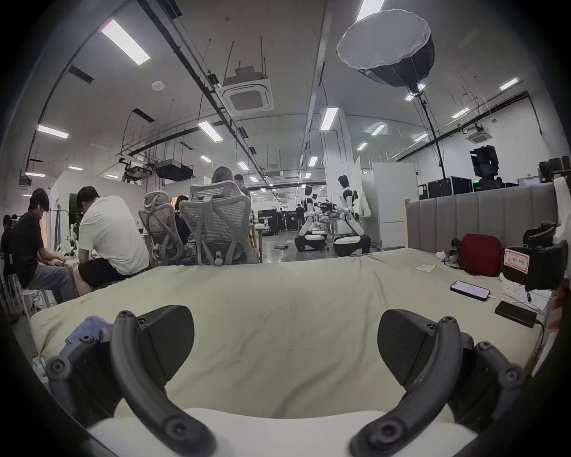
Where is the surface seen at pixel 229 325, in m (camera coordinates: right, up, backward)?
(-0.154, -0.264, -0.400)

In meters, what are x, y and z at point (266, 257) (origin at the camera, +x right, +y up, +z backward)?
(-0.401, -0.603, -3.504)

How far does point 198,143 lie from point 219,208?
6.59 metres

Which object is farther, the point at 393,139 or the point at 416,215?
the point at 393,139

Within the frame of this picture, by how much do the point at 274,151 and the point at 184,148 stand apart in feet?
12.86

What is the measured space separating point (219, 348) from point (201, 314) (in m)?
0.19

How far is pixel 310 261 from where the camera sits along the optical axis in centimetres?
107.5

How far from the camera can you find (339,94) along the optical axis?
4.14 meters

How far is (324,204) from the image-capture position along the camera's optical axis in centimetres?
307.2

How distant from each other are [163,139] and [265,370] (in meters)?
6.23

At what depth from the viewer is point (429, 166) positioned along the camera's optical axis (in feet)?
15.81

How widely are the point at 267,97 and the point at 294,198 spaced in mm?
4509

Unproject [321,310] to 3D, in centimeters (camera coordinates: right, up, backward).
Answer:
(10.5, -24.2, -46.0)

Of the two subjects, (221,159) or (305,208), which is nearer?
(305,208)

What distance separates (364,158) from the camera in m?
6.15

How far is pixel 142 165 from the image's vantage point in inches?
188.35

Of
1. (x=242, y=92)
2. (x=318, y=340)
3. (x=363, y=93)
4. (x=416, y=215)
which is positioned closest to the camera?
(x=318, y=340)

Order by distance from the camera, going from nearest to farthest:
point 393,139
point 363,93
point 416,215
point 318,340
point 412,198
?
point 318,340
point 416,215
point 412,198
point 363,93
point 393,139

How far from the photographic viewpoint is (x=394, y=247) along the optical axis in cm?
286.9

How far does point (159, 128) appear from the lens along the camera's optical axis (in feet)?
13.74

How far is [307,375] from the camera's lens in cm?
22.5

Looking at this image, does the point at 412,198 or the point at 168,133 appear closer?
the point at 412,198

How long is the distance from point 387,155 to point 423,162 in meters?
1.68
